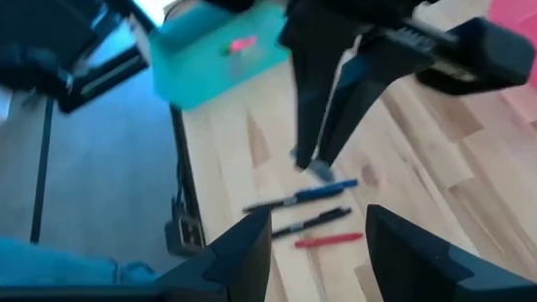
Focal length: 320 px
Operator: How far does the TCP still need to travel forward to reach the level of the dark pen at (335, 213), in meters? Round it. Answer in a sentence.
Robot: The approach-axis offset between the TCP and the dark pen at (335, 213) is 0.26 m.
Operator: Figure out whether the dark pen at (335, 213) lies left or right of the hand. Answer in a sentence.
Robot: To line up with the dark pen at (335, 213), the gripper must shift right.
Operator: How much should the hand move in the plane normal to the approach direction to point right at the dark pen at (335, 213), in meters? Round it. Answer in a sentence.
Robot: The alignment correction needed for the dark pen at (335, 213) in the gripper's own frame is 0.05 m right and 0.15 m down.
